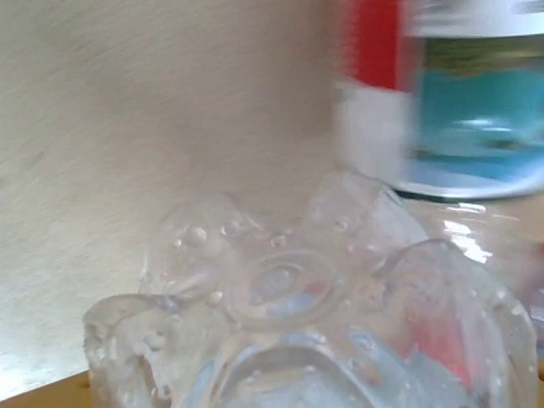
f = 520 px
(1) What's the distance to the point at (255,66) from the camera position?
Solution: Looks like 5.9 in.
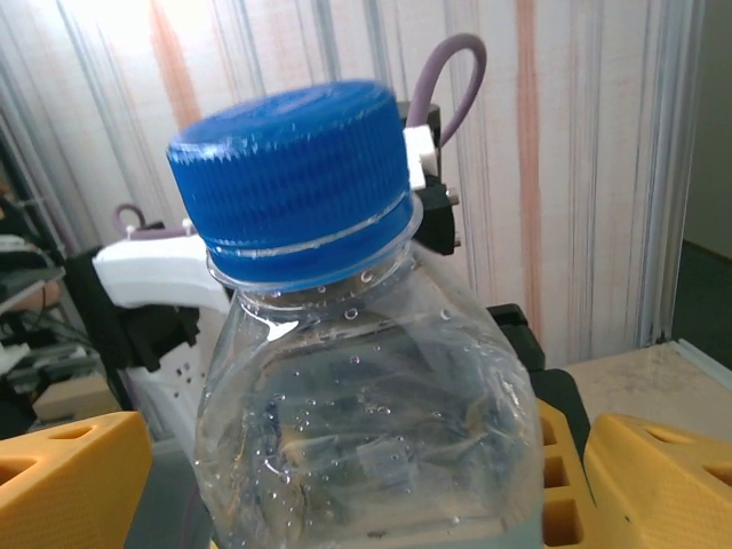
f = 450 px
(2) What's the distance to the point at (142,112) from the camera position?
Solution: Looks like 26.0 in.
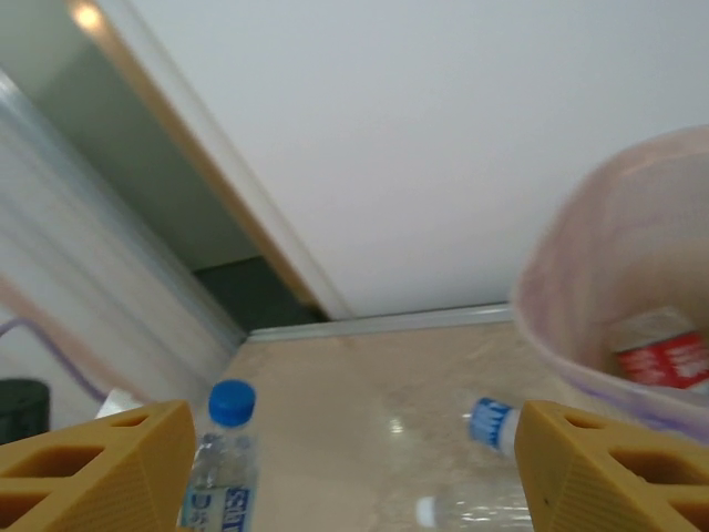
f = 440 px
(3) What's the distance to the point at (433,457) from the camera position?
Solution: Looks like 22.6 in.
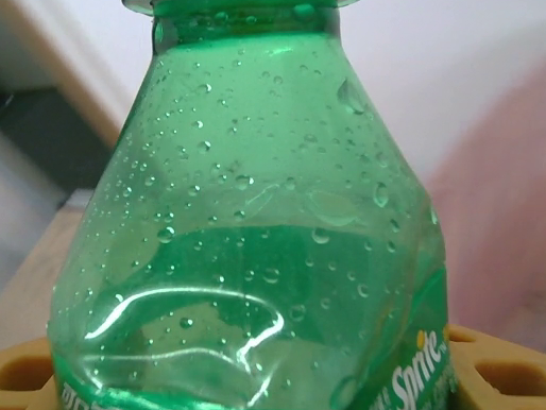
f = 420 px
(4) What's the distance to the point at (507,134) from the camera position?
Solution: Looks like 19.6 in.
